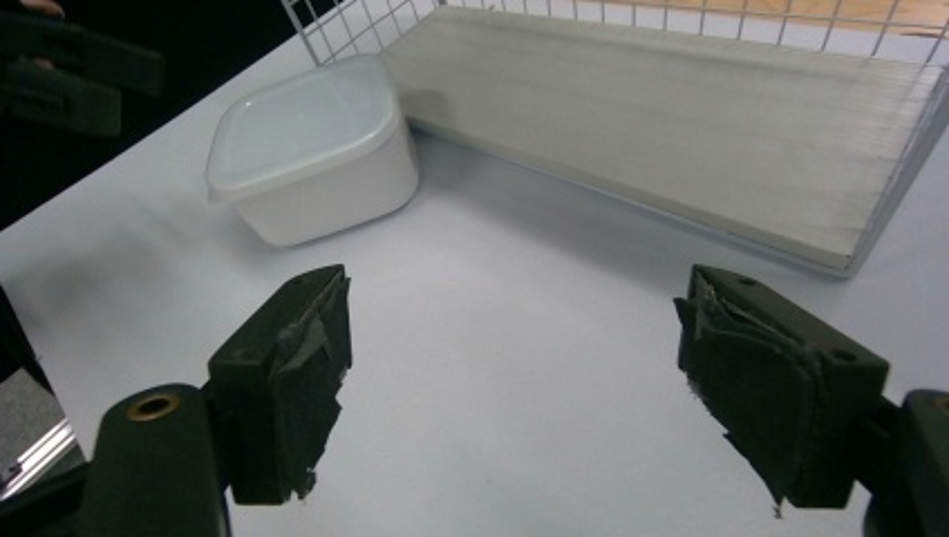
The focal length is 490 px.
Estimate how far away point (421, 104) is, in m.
0.37
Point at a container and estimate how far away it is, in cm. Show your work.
Pixel: (314, 151)
Opposite edges: (208, 189), (406, 124)
Apparent span = √((406 − 208)² + (189 − 124)²) = 208 px
True span ≈ 12.2 cm
Distance = focal length × true span / apparent span = 490 × 12.2 / 208 = 28.7 cm
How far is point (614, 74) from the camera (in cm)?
33.3
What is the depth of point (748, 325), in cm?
7.8
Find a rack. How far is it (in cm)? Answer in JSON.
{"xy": [674, 124], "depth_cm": 28.9}
